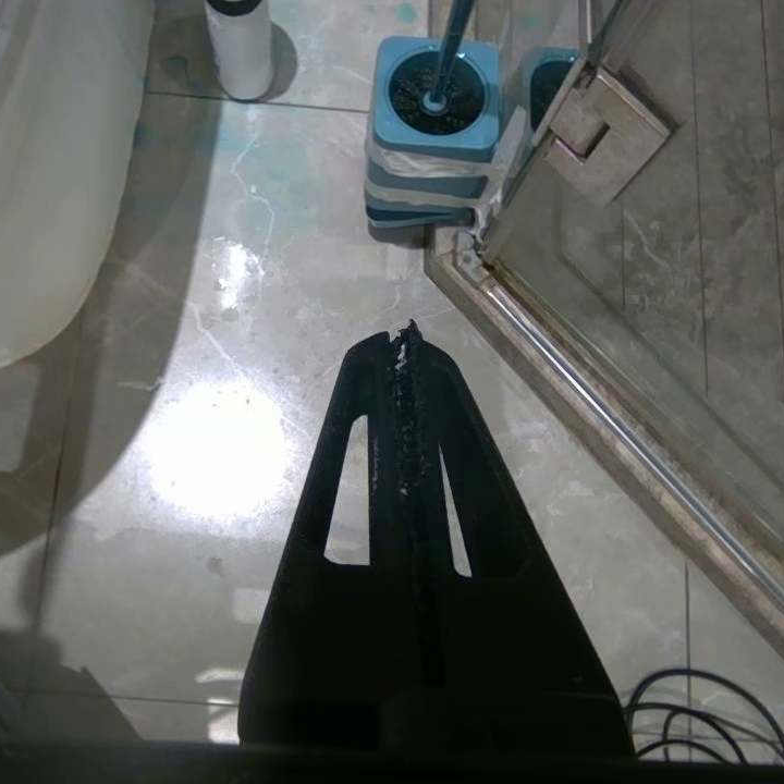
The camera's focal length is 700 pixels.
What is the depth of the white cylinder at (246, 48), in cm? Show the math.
Real size ≈ 5.5 cm
Opposite edges: (213, 50), (271, 47)
Size in pixels = sqrt((271 - 213)^2 + (50 - 47)^2) = 58 px
Depth = focal length * real size / size in pixels = 700 * 5.5 / 58 = 66.4 cm
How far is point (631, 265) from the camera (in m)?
0.49
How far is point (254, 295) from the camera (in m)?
0.67
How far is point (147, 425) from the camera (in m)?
0.64
